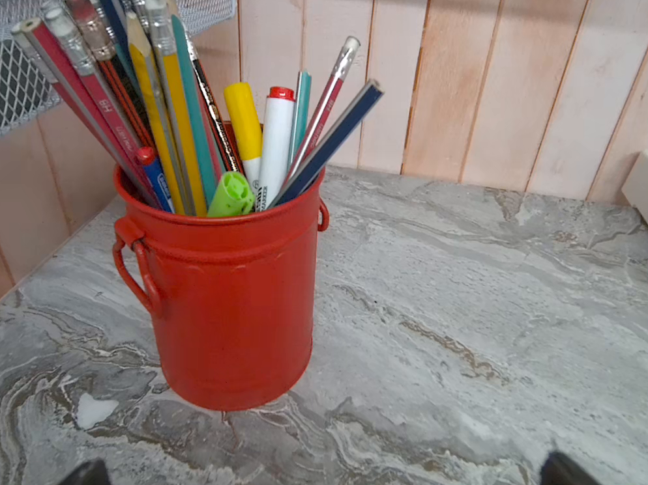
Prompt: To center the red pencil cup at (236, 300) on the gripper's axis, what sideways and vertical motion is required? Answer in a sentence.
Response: Move the gripper 38 mm left and 27 mm down.

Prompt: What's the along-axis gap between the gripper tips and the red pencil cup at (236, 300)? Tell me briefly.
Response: 97 mm in the pointing direction.

